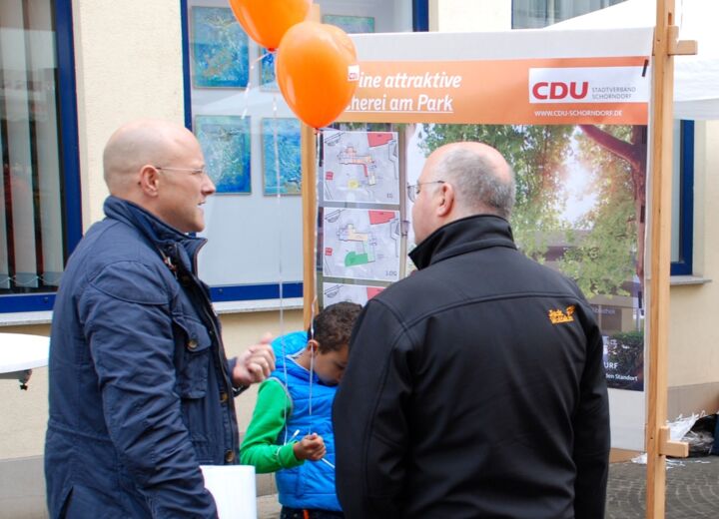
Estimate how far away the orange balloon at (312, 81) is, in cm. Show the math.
Edge pixels: (315, 21), (315, 128)
Real size ~ 37.2 cm
Size in pixels = 128 - 21 = 107 px
Focal length ~ 830 px
Distance from the camera = focal length * real size / size in pixels = 830 * 37.2 / 107 = 288.6 cm
